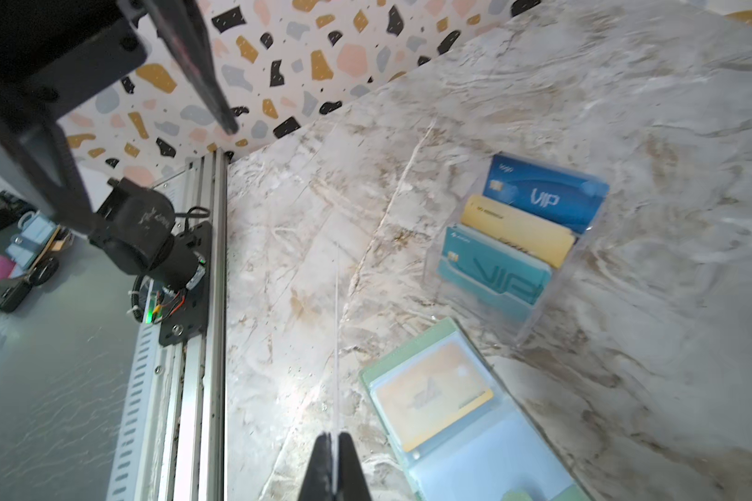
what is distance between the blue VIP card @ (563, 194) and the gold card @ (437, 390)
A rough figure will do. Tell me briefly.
The estimated distance from the gold card @ (437, 390) to the blue VIP card @ (563, 194) is 19 cm.
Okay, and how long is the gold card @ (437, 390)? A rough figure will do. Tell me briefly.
The longest side of the gold card @ (437, 390) is approximately 9 cm.
